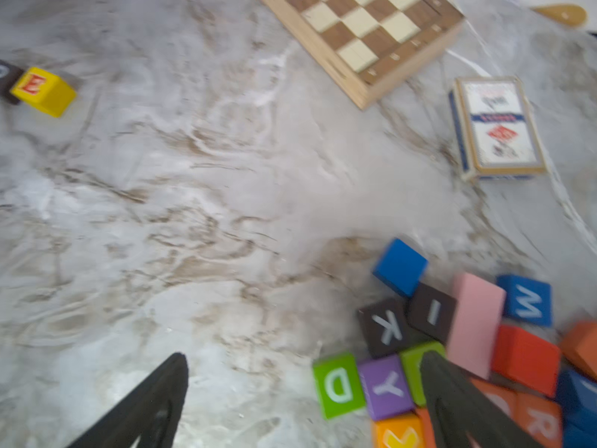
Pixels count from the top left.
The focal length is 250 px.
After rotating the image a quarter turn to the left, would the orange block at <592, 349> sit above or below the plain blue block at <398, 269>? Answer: Above
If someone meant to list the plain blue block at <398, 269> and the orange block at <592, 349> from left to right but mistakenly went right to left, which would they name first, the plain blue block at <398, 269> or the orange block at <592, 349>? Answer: The orange block
